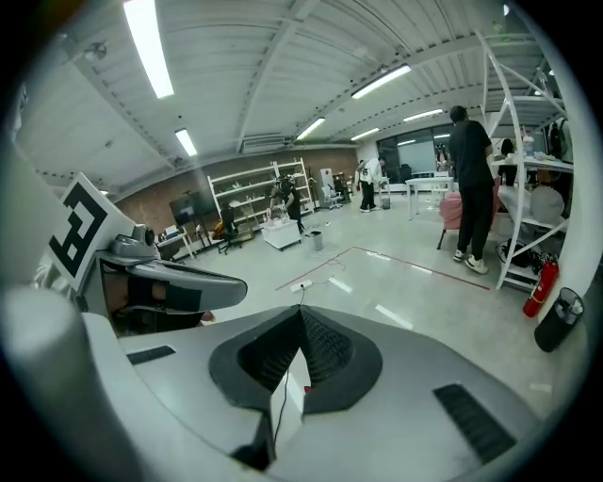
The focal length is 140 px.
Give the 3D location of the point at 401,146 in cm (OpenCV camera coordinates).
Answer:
(382.1, -357.6, 424.3)

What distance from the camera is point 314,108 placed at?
8.618ft

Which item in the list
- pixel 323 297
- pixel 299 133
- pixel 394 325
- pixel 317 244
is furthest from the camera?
pixel 299 133

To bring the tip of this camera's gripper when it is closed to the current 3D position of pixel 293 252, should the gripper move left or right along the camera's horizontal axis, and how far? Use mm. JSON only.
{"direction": "left", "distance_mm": 128}

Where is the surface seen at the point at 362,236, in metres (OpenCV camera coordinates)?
(0.941, -0.042, 2.138)

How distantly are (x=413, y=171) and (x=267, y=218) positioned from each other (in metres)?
5.580

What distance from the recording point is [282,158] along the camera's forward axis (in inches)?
170.91

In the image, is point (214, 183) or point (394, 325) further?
point (214, 183)

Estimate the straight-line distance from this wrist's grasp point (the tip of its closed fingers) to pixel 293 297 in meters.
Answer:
1.269

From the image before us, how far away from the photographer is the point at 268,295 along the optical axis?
4.541ft

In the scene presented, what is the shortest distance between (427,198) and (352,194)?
2.730 meters

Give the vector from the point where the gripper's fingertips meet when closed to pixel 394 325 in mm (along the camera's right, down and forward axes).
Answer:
(609, 509, 649)

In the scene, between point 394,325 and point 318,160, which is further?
point 318,160

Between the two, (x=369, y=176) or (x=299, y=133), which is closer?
(x=369, y=176)

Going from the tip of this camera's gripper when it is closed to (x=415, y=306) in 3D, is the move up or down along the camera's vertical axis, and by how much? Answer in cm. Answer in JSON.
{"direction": "down", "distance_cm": 43.2}

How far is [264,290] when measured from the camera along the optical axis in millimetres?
1472

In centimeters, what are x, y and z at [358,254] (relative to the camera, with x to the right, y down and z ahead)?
(69.5, 18.8, 168.9)

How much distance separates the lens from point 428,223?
193.4cm

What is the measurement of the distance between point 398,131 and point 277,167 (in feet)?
15.618

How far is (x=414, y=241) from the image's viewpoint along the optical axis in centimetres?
160.0

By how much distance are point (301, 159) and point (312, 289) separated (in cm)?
415.7

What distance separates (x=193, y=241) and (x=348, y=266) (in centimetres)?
417.2

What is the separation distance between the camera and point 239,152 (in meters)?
3.743

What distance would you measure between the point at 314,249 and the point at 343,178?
436.2 centimetres

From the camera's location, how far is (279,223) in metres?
2.448

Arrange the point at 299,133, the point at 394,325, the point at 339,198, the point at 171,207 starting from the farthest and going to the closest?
1. the point at 339,198
2. the point at 299,133
3. the point at 171,207
4. the point at 394,325

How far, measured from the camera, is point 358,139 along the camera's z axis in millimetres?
5042
